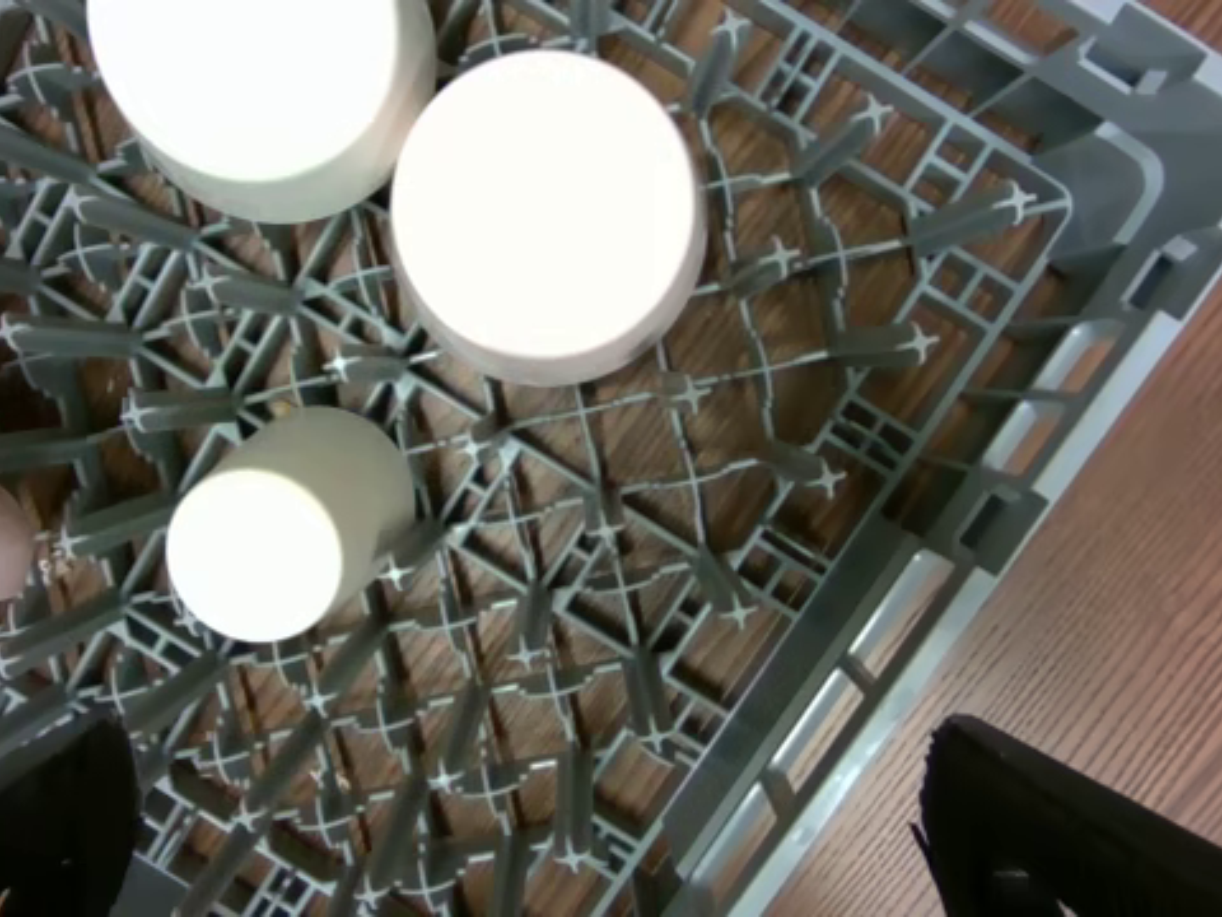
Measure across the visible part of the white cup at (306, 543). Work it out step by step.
Physical span ≈ 5.9 cm
Edges: (227, 456), (352, 594)
Apparent span = √((352 − 227)² + (594 − 456)²) = 186 px
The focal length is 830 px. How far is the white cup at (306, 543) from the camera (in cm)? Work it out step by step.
Distance from the camera = focal length × physical span ÷ apparent span = 830 × 5.9 ÷ 186 = 26.3 cm
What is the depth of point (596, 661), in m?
0.36
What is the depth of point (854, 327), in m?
0.35
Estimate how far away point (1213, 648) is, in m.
0.36
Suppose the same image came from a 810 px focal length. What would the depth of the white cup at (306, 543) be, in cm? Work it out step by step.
Distance from the camera = focal length × physical span ÷ apparent span = 810 × 5.9 ÷ 186 = 25.7 cm
